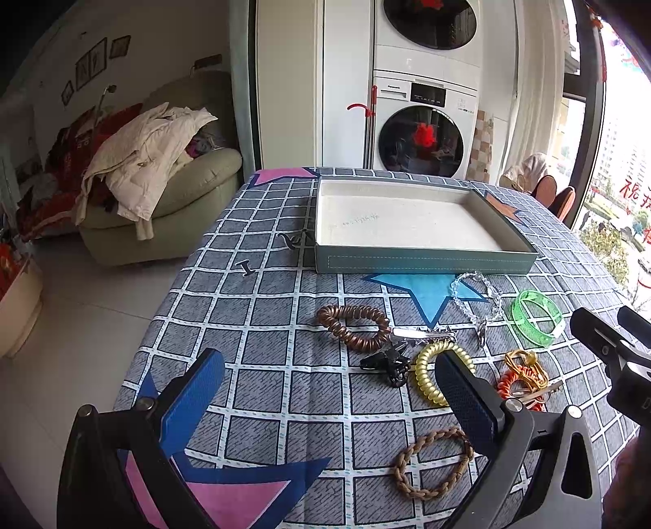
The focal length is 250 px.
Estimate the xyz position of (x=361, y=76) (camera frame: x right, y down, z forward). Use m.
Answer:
(0.171, -1.050, 0.985)

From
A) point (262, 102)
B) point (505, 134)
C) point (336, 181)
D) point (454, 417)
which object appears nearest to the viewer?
point (454, 417)

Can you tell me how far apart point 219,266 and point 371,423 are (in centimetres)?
23.3

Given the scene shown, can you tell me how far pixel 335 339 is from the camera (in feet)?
0.659

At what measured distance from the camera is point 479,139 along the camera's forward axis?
3.684 feet

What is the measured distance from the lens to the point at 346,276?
0.853ft

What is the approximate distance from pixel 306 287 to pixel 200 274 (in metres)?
0.127

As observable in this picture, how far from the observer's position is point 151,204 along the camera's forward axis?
75.8 cm

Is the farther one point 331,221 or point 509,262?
point 331,221

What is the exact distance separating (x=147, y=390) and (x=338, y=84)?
4.691ft

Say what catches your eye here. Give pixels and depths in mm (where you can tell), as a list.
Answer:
- brown coil tie (353,328)
- empty grey-green tray (423,260): 246 mm
- yellow coil tie (425,372)
- sofa (162,204): 806 mm
- braided brown band (431,463)

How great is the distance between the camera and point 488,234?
333 millimetres

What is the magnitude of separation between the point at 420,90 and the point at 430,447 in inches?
56.31

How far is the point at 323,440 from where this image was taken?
138 mm

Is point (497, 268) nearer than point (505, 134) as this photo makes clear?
Yes

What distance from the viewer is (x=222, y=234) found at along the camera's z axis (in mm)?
328

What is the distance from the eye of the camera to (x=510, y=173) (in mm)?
881

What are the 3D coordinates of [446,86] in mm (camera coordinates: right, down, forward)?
(618, -1004, 921)
